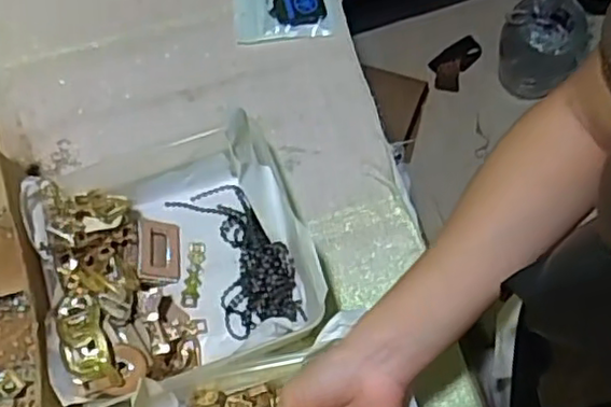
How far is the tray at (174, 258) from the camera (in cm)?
57.4
